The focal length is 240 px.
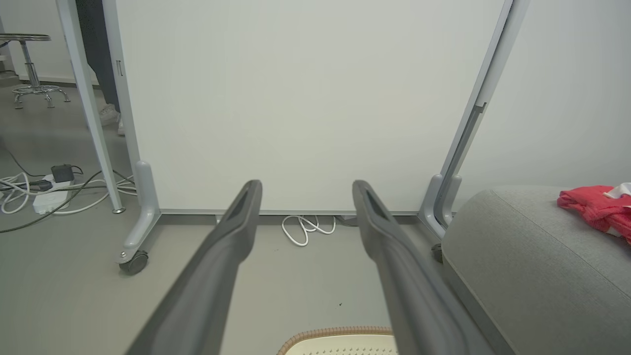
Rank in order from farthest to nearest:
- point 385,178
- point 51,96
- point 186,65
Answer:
1. point 51,96
2. point 385,178
3. point 186,65

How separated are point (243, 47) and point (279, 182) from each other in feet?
1.270

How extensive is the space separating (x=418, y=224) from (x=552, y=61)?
0.681m

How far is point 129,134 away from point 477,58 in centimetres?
98.4

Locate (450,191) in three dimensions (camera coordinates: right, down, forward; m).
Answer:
(0.495, 0.075, 0.873)

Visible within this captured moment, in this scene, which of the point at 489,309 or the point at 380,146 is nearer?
the point at 489,309

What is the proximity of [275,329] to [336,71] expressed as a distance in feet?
2.123

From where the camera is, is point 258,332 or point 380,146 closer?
point 258,332

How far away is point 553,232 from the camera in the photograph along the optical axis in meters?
0.424

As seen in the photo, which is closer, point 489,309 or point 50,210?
point 489,309

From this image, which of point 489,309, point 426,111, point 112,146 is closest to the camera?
point 489,309

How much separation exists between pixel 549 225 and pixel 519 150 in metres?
0.518

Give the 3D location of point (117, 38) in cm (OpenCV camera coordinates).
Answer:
(-45.2, -30.3, 52.4)

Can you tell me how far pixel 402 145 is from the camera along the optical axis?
764 mm

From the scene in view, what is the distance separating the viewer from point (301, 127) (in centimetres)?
68.7

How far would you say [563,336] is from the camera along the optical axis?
35.1cm

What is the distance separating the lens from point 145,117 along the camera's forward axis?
24.08 inches

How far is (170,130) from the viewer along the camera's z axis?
2.093 feet

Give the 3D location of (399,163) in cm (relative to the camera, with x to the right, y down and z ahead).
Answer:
(27.7, -2.5, 79.3)

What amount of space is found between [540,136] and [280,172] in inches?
35.84

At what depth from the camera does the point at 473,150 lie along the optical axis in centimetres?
81.2

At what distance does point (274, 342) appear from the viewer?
0.514 m

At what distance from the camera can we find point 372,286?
2.215 feet
